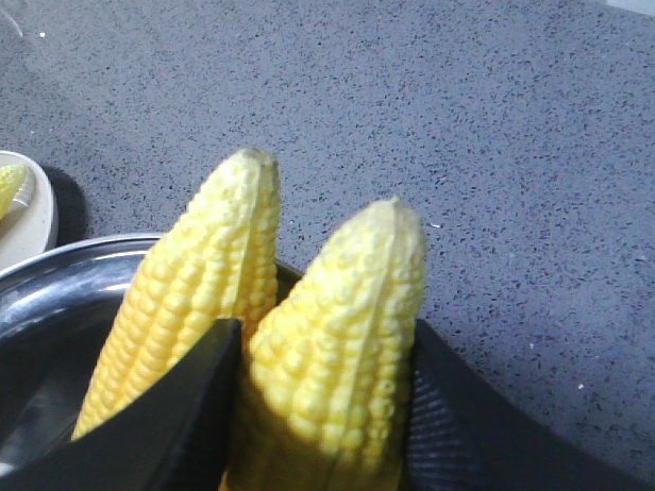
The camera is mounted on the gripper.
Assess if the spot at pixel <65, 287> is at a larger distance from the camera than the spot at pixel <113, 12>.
no
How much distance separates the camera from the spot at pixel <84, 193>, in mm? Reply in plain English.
Approximately 405 mm.
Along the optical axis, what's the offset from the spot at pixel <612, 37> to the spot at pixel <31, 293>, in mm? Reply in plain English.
-151 mm.
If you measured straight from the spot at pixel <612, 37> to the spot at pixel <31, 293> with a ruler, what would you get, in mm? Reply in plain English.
Estimated: 367 mm.
